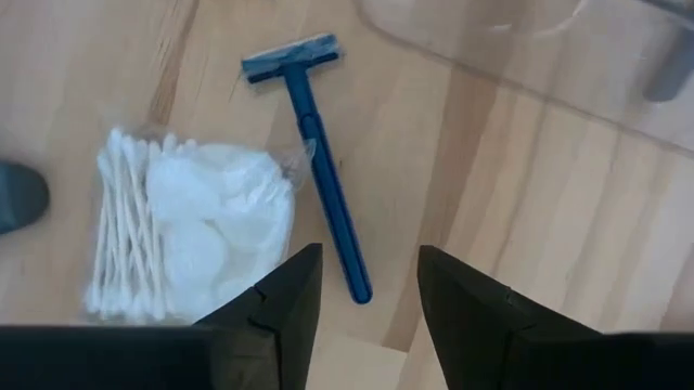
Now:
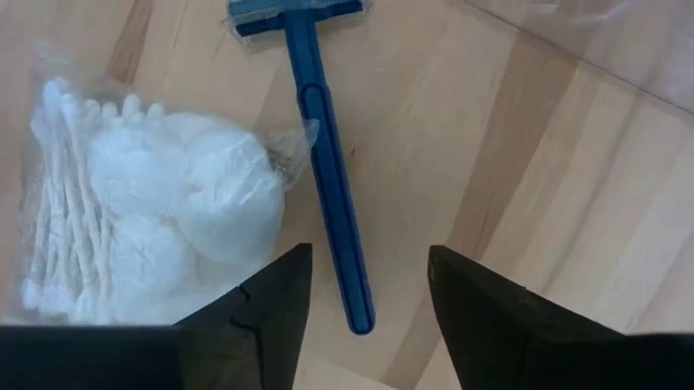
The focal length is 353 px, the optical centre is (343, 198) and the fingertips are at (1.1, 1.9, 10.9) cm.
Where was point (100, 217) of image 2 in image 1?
[152, 227]
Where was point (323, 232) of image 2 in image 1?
[325, 222]
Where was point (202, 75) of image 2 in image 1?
[222, 114]
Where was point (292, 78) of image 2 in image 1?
[292, 111]
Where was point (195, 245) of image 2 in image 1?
[231, 240]
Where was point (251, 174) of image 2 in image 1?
[269, 183]
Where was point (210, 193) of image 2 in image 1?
[242, 198]
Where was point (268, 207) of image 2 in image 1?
[284, 205]
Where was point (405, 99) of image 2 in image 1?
[375, 119]
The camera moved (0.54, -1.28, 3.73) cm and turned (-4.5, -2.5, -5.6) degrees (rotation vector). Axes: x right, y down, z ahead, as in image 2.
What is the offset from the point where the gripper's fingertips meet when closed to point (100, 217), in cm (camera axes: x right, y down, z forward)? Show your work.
In image 1: (152, 227)
Lens distortion: small
Corrected for the turn = (152, 227) rotated by (4.5, 2.5, 5.6) degrees = (171, 181)
Disparity in x = 171 − 100 = 71 px
Pixels from centre = 171 − 343 = -172 px
Depth = (focal length × move right − pixels from centre × move ahead) ÷ disparity = (353 × 0.54 − (-172) × 3.73) ÷ 71 = (190.62 − (-641.56)) ÷ 71 = 832.18 ÷ 71 = 11.7 cm
Right of the camera = (x − centre x) × depth ÷ focal length = (100 − 343) × 11.7 ÷ 353 = -8.1 cm
Down from the camera = (y − centre y) × depth ÷ focal length = (217 − 198) × 11.7 ÷ 353 = 0.6 cm
From the fingertips = (right, down, depth) − fingertips = (-8.1, 0.6, 11.7) − (1.1, 1.9, 10.9) = (-9.2, -1.3, 0.8) cm
Between the fingers? no
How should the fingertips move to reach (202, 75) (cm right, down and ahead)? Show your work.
In image 1: (222, 114)
Lens distortion: small
Corrected for the turn = (222, 114) rotated by (4.5, 2.5, 5.6) degrees = (247, 75)
Disparity in x = 247 − 202 = 45 px
Pixels from centre = 247 − 343 = -96 px
Depth = (focal length × move right − pixels from centre × move ahead) ÷ disparity = (353 × 0.54 − (-96) × 3.73) ÷ 45 = (190.62 − (-358.08)) ÷ 45 = 548.7 ÷ 45 = 12.2 cm
Right of the camera = (x − centre x) × depth ÷ focal length = (202 − 343) × 12.2 ÷ 353 = -4.9 cm
Down from the camera = (y − centre y) × depth ÷ focal length = (75 − 198) × 12.2 ÷ 353 = -4.3 cm
From the fingertips = (right, down, depth) − fingertips = (-4.9, -4.3, 12.2) − (1.1, 1.9, 10.9) = (-6.0, -6.2, 1.3) cm
Between the fingers? no
